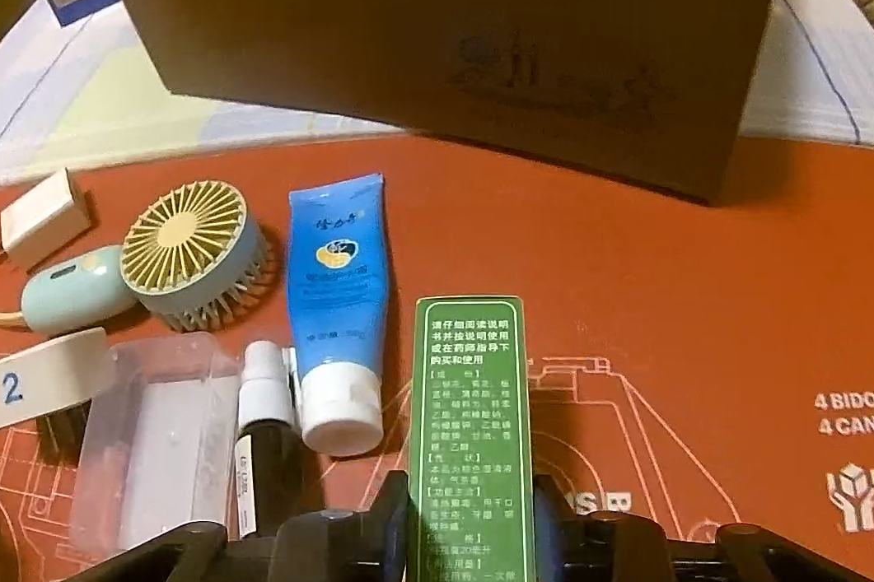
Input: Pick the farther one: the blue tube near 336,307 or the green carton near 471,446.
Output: the blue tube
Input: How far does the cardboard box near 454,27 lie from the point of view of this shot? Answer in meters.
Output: 0.231 m
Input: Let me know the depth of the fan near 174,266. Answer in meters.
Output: 0.229 m
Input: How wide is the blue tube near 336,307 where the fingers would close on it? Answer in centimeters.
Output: 3.9 cm
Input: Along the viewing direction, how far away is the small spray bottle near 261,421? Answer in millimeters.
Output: 205 mm
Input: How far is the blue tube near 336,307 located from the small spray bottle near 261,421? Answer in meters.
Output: 0.053 m
